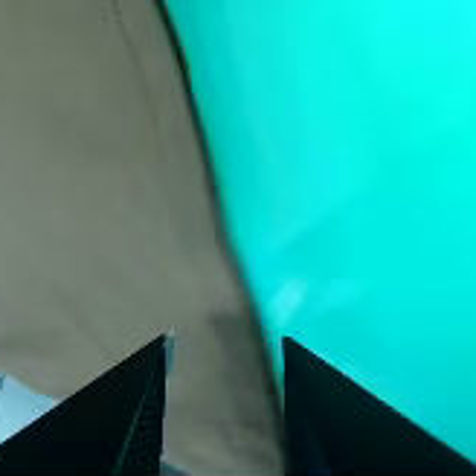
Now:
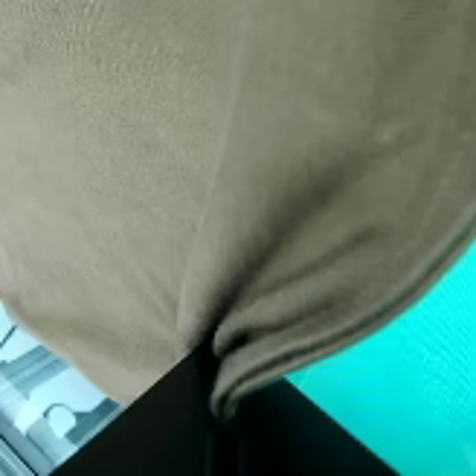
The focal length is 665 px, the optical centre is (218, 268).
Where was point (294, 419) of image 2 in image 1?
on the gripper
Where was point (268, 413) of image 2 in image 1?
on the gripper
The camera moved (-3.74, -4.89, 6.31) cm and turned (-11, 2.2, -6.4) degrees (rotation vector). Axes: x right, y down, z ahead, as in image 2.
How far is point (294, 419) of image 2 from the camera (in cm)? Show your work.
Match in image 1: it moves with the camera, so can't triangulate
Depth by eye ~ 14.2 cm
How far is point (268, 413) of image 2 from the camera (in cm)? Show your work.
Match in image 1: it moves with the camera, so can't triangulate
Depth by eye ~ 14.7 cm
